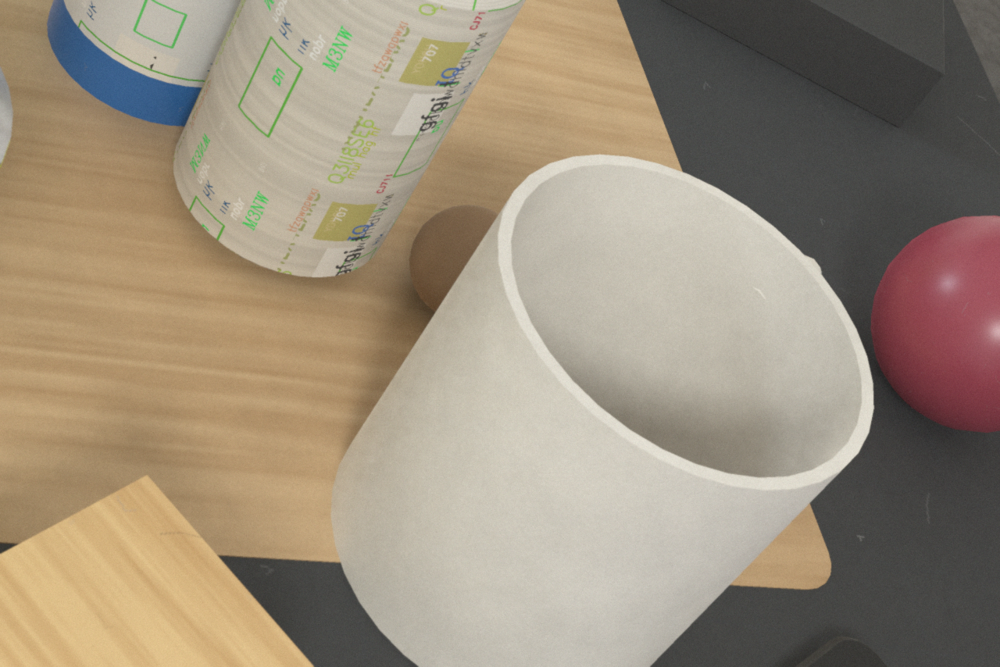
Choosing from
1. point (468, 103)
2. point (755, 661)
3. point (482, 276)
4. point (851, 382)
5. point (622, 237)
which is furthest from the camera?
point (468, 103)

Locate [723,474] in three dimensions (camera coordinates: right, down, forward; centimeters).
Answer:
(4.4, 2.8, 34.3)

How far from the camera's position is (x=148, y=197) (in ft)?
1.493

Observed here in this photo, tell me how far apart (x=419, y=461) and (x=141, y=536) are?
76 mm

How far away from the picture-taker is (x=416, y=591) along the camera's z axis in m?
0.387

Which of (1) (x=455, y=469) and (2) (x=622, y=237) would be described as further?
(2) (x=622, y=237)

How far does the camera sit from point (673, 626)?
1.277 feet

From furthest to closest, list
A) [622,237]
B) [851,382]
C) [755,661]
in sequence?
[755,661] > [622,237] > [851,382]

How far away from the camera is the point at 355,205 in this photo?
436mm

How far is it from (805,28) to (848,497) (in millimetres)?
201

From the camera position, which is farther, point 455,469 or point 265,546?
point 265,546

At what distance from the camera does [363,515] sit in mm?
398

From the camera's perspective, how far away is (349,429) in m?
0.434

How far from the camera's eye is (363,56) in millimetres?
400

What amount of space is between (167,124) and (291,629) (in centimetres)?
15.6

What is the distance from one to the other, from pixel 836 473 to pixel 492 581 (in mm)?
76

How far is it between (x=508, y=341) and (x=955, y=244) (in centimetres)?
21.1

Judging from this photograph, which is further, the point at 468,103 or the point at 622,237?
the point at 468,103

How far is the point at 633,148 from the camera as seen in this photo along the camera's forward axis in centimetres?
56.6

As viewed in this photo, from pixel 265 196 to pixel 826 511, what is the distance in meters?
0.182

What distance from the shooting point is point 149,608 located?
31.0cm

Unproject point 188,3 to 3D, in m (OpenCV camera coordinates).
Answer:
(-0.079, -0.084, 0.445)

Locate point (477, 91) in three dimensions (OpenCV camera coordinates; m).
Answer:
(-0.007, -0.075, 0.548)
